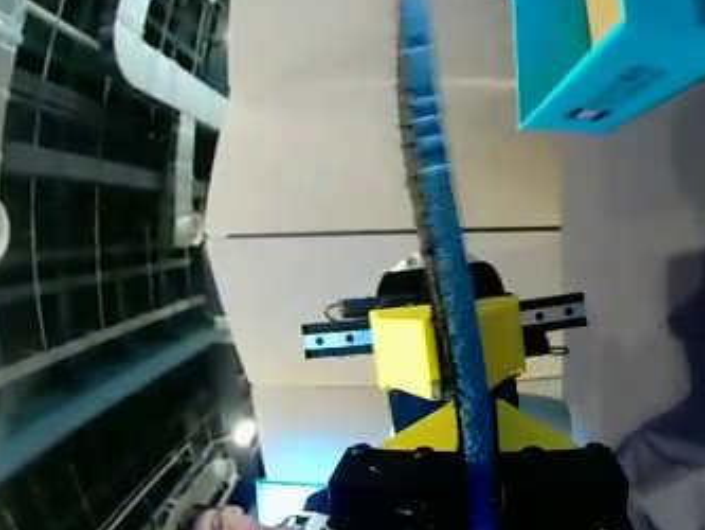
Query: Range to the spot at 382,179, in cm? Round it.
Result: approximately 167 centimeters
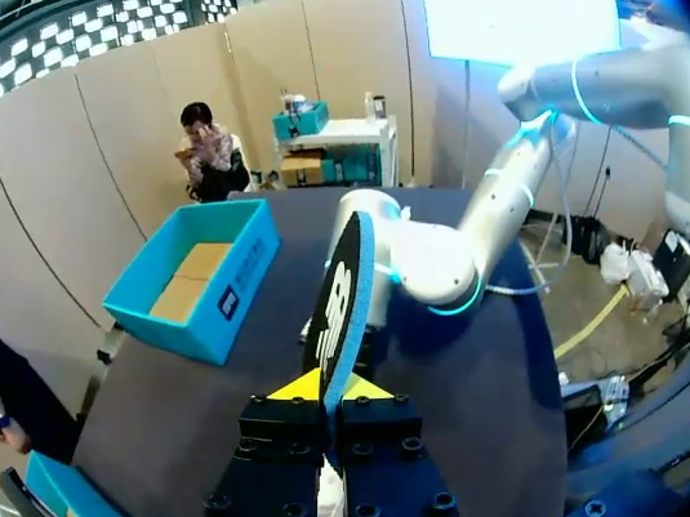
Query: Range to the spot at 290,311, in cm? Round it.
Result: approximately 55 centimeters
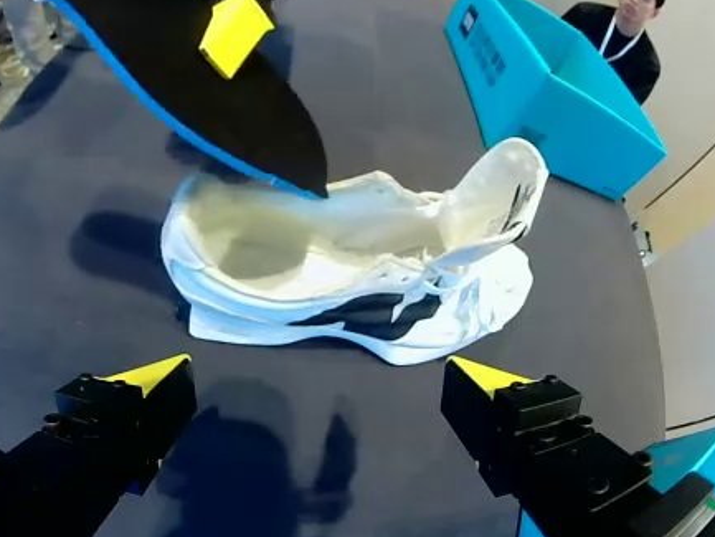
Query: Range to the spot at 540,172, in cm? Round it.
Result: approximately 15 centimeters
